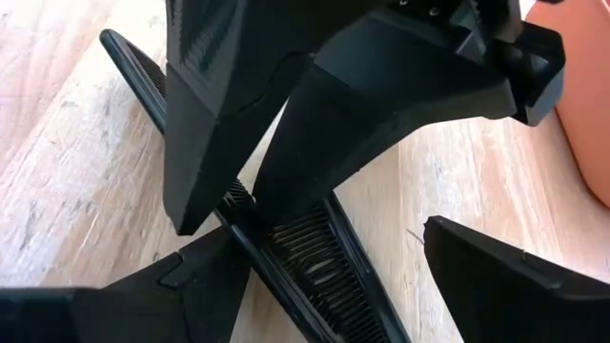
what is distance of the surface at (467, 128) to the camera about 16.6cm
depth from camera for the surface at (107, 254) about 8.5cm
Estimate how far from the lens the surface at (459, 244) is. about 8.3cm
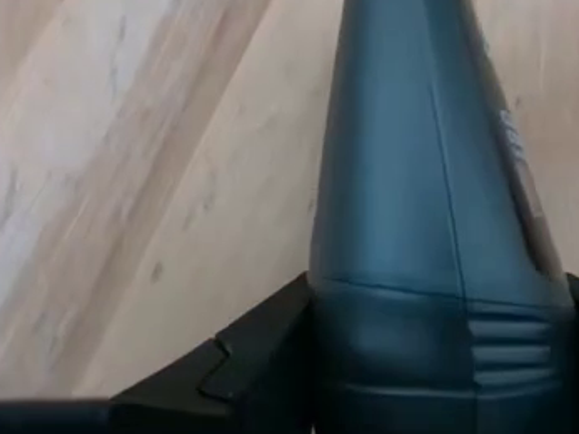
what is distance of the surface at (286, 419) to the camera about 7.8cm
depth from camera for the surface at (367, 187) about 8.2cm
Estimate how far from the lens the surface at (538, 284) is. about 7.4cm
